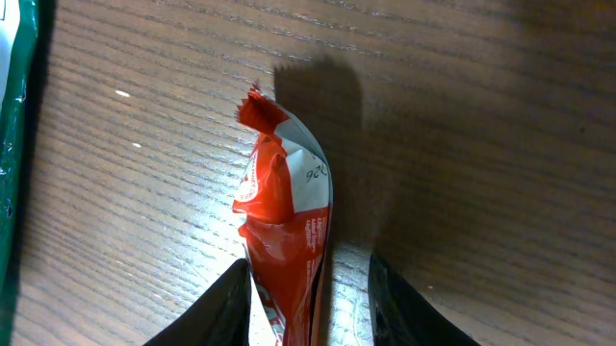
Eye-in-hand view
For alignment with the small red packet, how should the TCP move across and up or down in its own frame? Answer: That's 0.005 m to the left and 0.035 m up.
